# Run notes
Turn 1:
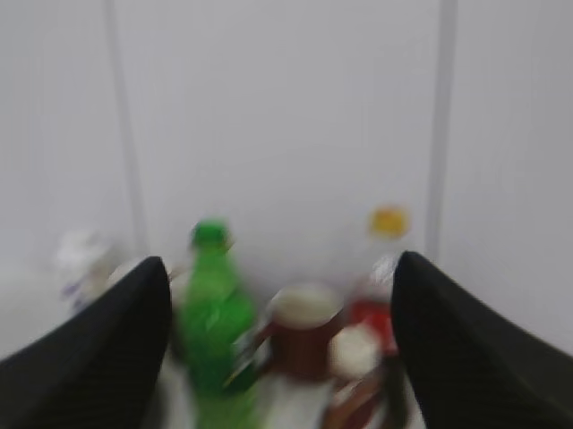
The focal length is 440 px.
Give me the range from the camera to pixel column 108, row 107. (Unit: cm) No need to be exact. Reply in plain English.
Pixel column 108, row 107 appears at a camera distance of 60 cm.
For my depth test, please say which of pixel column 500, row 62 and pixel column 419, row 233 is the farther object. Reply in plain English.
Measured from the camera, the farther of pixel column 500, row 62 and pixel column 419, row 233 is pixel column 419, row 233.
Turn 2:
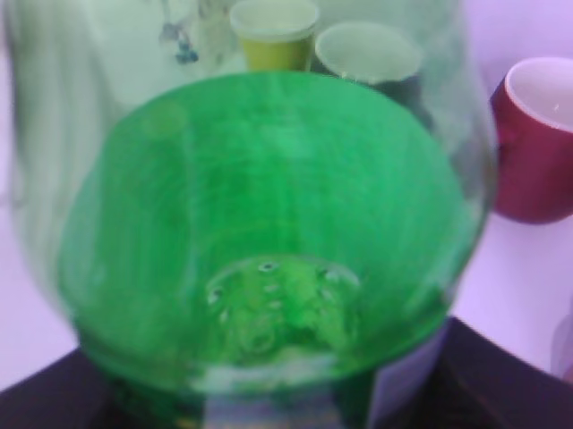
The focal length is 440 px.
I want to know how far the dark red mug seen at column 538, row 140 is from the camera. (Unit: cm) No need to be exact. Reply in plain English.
Judging by eye, the dark red mug seen at column 538, row 140 is 29 cm from the camera.
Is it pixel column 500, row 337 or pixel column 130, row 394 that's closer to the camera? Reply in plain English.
Between pixel column 500, row 337 and pixel column 130, row 394, the one closer to the camera is pixel column 130, row 394.
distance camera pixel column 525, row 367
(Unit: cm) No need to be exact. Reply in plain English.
The depth of pixel column 525, row 367 is 7 cm.
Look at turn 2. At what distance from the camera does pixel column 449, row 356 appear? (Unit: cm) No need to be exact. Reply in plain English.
The z-distance from the camera to pixel column 449, row 356 is 7 cm.
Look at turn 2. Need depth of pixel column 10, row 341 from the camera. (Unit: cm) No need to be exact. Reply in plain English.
The distance between the lens and pixel column 10, row 341 is 30 cm.
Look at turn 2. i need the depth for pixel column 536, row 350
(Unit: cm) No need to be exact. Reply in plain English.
Relative to the camera, pixel column 536, row 350 sits at a depth of 28 cm.
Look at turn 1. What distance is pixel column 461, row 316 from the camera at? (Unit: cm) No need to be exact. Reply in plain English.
Seen from the camera, pixel column 461, row 316 lies at a depth of 9 cm.
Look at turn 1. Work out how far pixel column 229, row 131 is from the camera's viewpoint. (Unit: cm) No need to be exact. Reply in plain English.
The z-distance from the camera to pixel column 229, row 131 is 57 cm.
